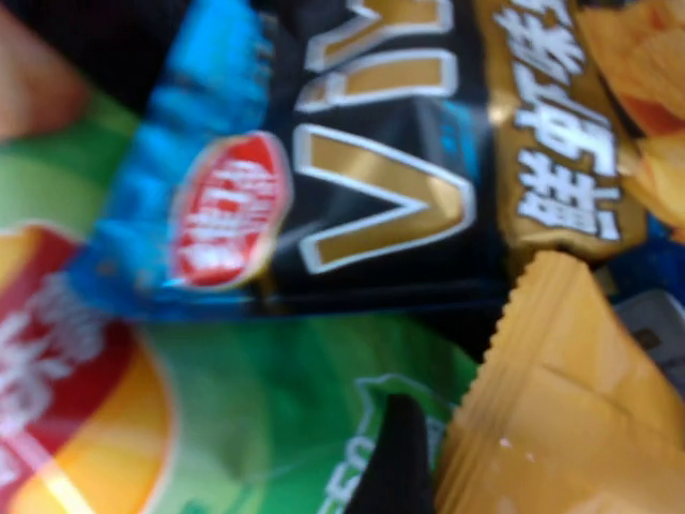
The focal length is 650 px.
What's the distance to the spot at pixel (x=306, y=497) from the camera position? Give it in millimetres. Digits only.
123
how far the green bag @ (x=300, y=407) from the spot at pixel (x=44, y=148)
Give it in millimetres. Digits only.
72
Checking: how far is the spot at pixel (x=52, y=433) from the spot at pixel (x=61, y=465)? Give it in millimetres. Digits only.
6
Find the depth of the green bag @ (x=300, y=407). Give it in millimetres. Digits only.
130
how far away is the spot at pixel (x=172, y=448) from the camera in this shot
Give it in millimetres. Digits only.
119
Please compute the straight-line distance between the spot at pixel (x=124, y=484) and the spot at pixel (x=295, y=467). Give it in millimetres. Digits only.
31
